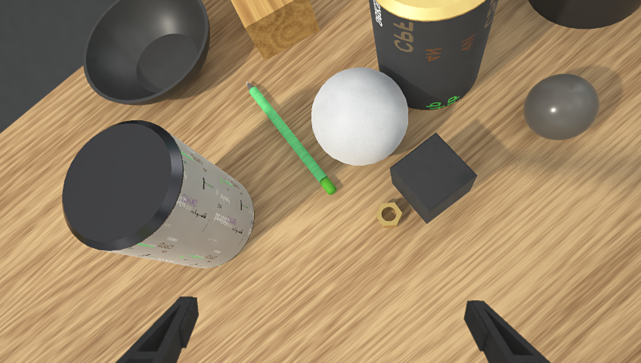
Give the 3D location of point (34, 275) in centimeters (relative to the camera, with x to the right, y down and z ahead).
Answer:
(-24.1, 7.9, 33.9)

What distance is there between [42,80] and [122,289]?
1407 millimetres

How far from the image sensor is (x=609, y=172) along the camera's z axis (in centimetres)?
26.5

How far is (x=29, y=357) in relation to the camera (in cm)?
31.8

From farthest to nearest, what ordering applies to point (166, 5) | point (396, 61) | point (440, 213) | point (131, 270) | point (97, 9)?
point (97, 9)
point (166, 5)
point (131, 270)
point (440, 213)
point (396, 61)

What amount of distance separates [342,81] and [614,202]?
0.191m

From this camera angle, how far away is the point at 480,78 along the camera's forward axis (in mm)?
303

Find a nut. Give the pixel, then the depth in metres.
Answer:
[385, 208], 0.283 metres

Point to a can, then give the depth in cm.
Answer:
(155,199), 20.6 cm

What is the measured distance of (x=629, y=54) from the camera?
11.19 inches

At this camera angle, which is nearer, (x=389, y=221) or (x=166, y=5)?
(x=389, y=221)

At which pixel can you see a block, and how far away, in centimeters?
(432,178), 25.1 centimeters

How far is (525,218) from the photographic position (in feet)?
0.878

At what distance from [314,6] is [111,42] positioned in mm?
188

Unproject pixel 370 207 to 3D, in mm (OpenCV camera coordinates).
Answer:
(37, 19, 293)

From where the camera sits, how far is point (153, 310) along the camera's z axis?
0.307 meters

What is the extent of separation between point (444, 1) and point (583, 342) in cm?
21.3

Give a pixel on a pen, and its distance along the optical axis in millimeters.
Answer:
(292, 141), 314 millimeters

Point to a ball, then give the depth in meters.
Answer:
(360, 116), 0.246 meters

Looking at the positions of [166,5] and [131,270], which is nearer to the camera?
[131,270]

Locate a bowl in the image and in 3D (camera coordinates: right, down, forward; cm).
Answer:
(147,50), at (-16.4, -12.4, 37.9)

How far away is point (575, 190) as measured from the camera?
0.266 metres

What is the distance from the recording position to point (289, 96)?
0.335 metres
